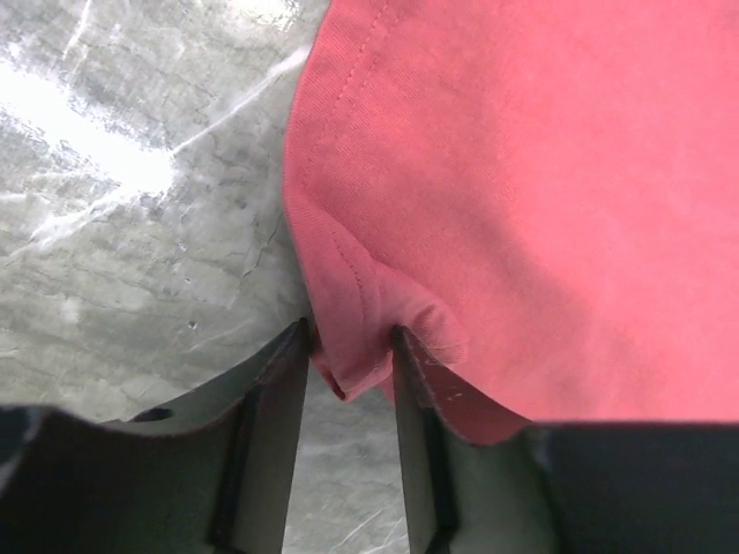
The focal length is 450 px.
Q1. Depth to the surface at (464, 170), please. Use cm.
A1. Somewhere near 14.3 centimeters.

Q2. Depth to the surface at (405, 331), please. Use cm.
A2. Somewhere near 13.5 centimeters.

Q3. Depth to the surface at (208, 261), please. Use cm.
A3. Somewhere near 13.7 centimeters.

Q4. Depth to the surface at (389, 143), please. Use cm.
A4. Somewhere near 13.4 centimeters.

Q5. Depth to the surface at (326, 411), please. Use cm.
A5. Somewhere near 17.0 centimeters.

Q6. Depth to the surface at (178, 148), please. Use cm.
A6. Somewhere near 12.3 centimeters.

